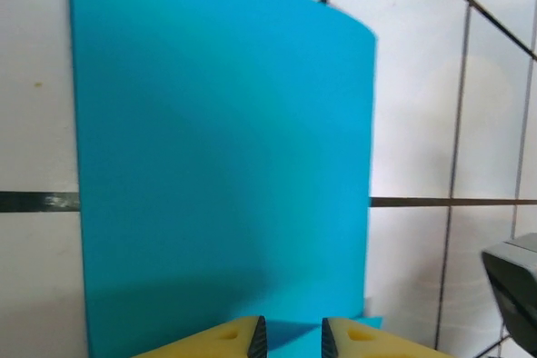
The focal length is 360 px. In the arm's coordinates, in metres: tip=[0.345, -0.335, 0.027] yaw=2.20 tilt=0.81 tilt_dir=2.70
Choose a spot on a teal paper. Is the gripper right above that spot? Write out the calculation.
Teal paper: pixel (223, 93)
Going straight down, the gripper lands at: (255, 313)
Error right in the picture ≈ -0.010 m
Error up in the picture ≈ 0.062 m
Picture right, in the arm's axes = (cos(yaw), sin(yaw)) = (cos(2.20), sin(2.20)) = (-0.589, 0.808)
Picture up, in the arm's axes = (-sin(yaw), cos(yaw)) = (-0.808, -0.589)
Move = error right · picture right + error up · picture up = -0.010 · (-0.589, 0.808) + 0.062 · (-0.808, -0.589) = (-0.044, -0.045) m
Target = tip + move = (0.345, -0.335) + (-0.044, -0.045) = (0.301, -0.380) m
Length of the move = √((-0.044)² + (-0.045)²) = 0.063 m
Lined up (within 0.02 m)? 0.063 ≥ 0.02, so no
